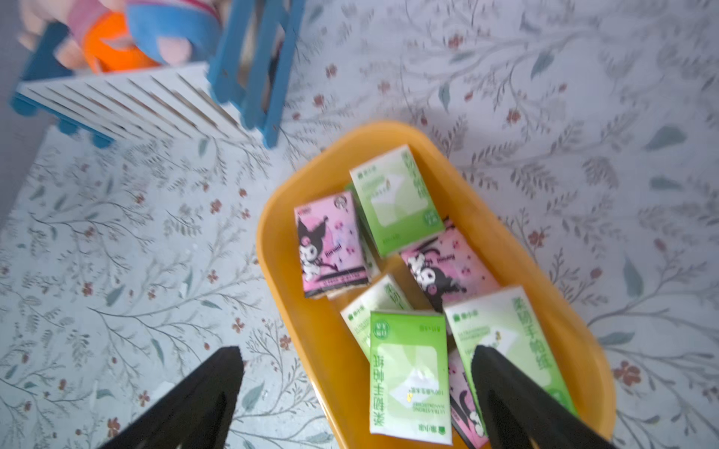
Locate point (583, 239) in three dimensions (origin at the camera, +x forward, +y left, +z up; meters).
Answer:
(0.213, -0.193, -0.015)

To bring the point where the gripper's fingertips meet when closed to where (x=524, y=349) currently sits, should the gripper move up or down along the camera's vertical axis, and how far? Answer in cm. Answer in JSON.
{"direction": "down", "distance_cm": 2.4}

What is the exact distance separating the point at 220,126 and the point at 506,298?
335mm

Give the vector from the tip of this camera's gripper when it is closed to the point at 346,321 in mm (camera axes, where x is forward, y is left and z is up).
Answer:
(118, 9, -29)

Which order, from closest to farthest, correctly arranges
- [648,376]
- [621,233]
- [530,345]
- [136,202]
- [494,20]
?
[530,345] < [648,376] < [621,233] < [494,20] < [136,202]

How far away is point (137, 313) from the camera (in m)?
0.305

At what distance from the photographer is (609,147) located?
224 millimetres

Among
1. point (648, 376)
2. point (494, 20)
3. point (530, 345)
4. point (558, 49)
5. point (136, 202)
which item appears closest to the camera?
point (530, 345)

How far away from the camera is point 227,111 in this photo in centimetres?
26.8

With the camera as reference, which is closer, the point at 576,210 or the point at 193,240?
the point at 576,210

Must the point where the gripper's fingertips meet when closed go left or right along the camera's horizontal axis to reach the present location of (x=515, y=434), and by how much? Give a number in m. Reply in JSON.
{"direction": "right", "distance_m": 0.050}

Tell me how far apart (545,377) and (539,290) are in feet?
0.155

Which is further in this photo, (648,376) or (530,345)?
(648,376)

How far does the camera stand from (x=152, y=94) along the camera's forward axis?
0.869 ft

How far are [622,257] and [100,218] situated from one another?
60.1 centimetres

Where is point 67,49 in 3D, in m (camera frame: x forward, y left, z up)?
(0.292, 0.336, 0.185)

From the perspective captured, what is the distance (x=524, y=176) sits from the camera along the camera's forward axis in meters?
0.236

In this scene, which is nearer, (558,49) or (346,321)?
(346,321)

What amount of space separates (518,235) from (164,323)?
15.29 inches

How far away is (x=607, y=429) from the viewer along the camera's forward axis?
0.437 feet

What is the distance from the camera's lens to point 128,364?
0.292 metres

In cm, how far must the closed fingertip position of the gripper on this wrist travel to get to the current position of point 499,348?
11.3

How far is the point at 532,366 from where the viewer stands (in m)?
0.153

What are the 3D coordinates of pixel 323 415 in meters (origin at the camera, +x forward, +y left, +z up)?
(0.230, 0.030, -0.167)

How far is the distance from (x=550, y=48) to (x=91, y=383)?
0.621 meters

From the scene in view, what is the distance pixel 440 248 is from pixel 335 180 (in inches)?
4.26

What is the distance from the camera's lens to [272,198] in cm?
21.7
